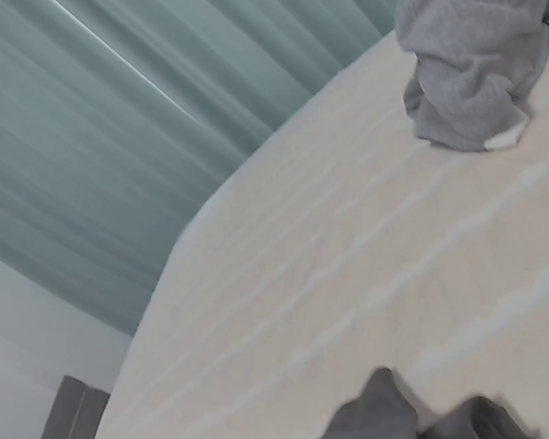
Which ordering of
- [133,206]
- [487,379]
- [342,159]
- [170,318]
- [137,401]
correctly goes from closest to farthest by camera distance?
[487,379] → [342,159] → [137,401] → [170,318] → [133,206]

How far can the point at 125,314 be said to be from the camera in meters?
2.377

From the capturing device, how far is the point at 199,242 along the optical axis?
3.306ft

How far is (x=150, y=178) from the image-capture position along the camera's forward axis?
1794 millimetres

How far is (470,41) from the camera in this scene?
0.794 feet

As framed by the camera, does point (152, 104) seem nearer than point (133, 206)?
Yes

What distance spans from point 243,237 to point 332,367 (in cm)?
42.3

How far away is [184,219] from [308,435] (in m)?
1.770

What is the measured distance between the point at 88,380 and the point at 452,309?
2.503m

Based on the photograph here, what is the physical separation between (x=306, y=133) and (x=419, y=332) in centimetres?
67.2

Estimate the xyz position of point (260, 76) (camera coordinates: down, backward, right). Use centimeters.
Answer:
(-57.6, -143.9, -7.8)

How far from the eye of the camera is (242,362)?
0.349 m

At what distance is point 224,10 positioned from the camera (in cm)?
132.6

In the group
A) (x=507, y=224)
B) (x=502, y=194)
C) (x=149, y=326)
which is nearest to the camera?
(x=507, y=224)

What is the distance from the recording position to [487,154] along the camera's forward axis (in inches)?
9.38

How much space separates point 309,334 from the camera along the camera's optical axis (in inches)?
11.04

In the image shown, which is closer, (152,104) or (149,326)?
(149,326)

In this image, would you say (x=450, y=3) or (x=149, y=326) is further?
(x=149, y=326)

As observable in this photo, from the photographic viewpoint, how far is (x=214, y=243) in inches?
32.10

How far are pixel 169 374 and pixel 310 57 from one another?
4.079 ft

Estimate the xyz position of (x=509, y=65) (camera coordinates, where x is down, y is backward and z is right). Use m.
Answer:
(-0.144, -0.246, 0.186)

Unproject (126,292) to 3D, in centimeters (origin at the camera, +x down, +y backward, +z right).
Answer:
(42.6, -226.1, -96.9)

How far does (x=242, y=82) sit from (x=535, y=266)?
147.0 cm
